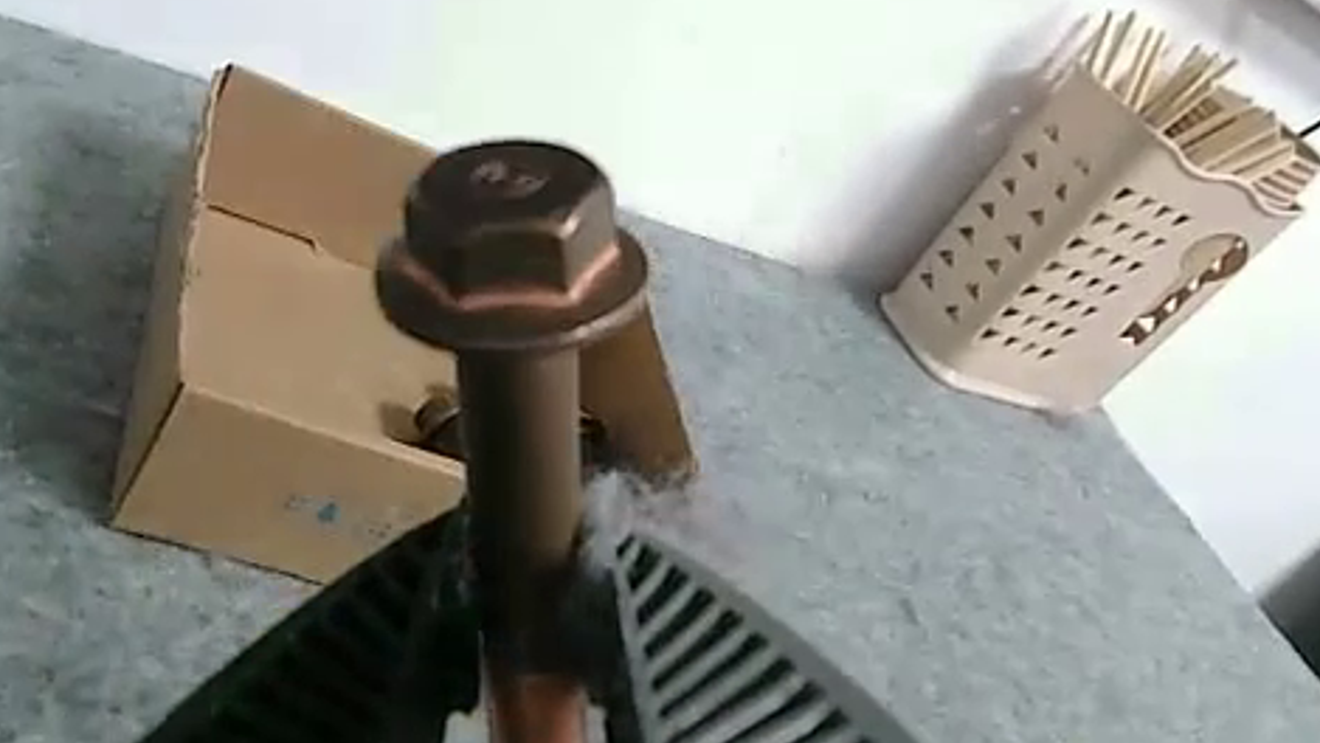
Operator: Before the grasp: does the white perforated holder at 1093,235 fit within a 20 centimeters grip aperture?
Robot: yep
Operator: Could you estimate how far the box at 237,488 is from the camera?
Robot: Estimated at 29.9 centimeters.
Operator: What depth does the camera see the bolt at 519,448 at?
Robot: Approximately 10.3 centimeters.
